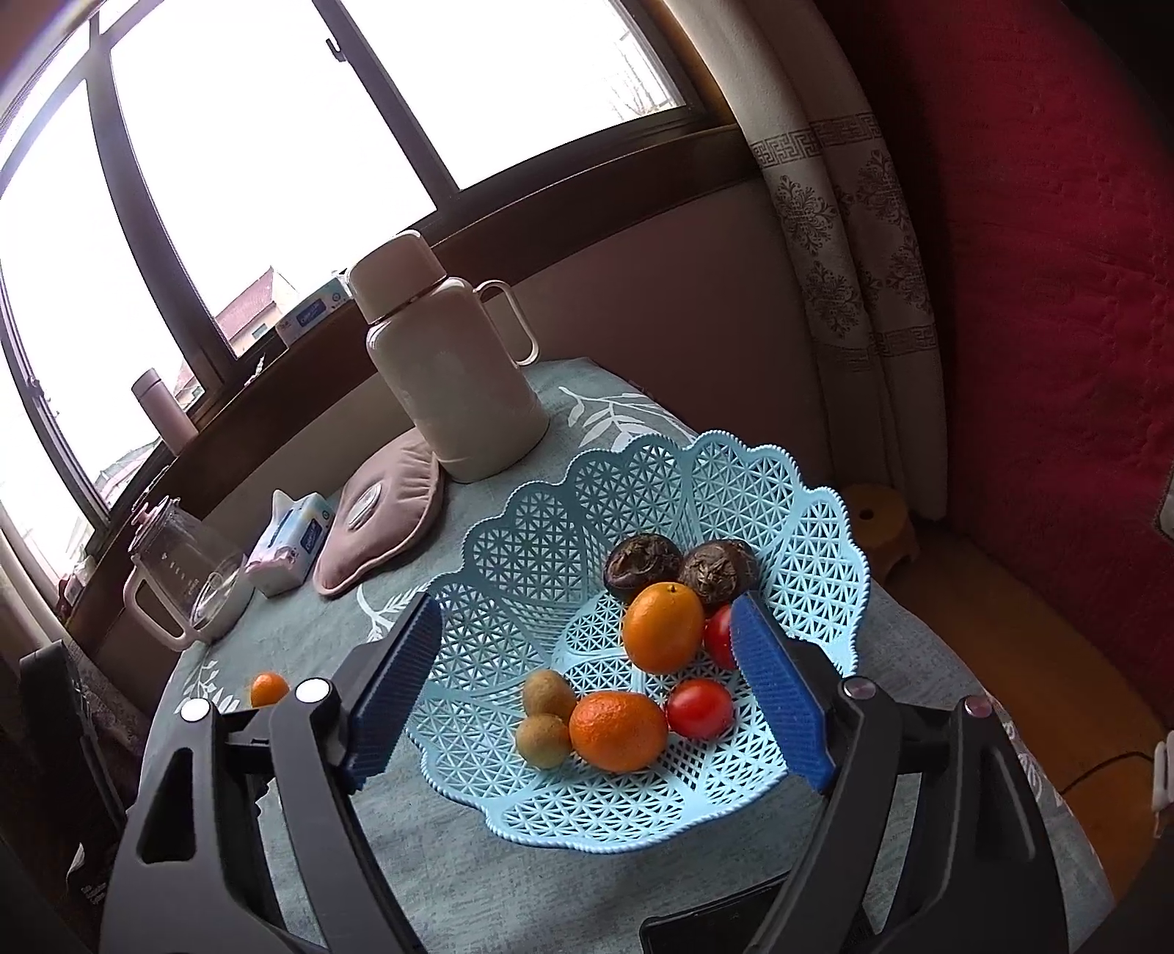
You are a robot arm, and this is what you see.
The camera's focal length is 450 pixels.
Is the width of the smaller orange at (662,627) greater than 2.3 centimetres? (yes/no)
Yes.
Which is it for the light blue lattice basket at (527,601) to reach the oval orange at (617,730): farther from the camera, or closer to it?
Closer.
In the wrist camera's frame, what's the left/right, up/down and forward/back translation from the oval orange at (617,730) to the smaller orange at (662,627)?
Right by 2.0 centimetres, up by 3.3 centimetres, forward by 2.8 centimetres.
